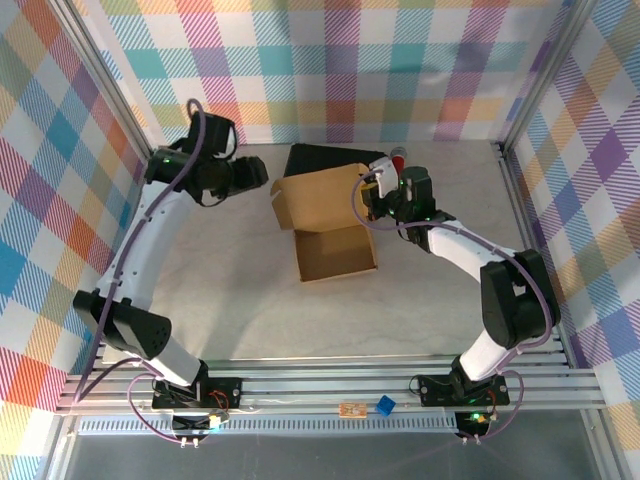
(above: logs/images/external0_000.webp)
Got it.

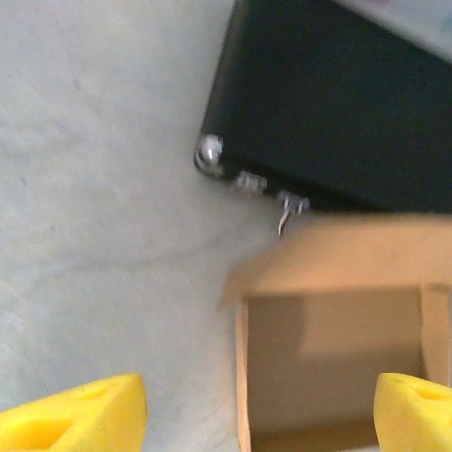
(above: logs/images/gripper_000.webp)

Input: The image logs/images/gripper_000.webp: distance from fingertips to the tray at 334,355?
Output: 13.1 in
